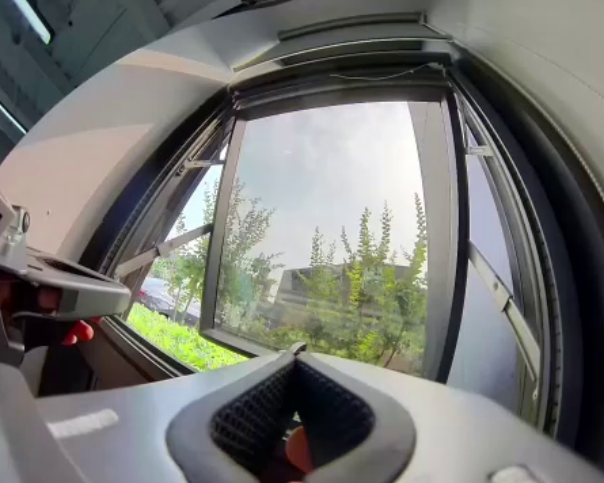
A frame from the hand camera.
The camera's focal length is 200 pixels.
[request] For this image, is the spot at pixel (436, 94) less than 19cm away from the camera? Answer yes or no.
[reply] No
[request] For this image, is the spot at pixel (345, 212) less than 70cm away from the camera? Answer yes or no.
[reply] Yes
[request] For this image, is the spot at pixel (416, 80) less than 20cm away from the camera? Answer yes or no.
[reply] No
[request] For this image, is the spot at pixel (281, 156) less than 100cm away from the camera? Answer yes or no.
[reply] Yes
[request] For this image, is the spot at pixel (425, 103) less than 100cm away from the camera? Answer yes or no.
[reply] Yes
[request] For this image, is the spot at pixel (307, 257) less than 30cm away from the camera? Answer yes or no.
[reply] No
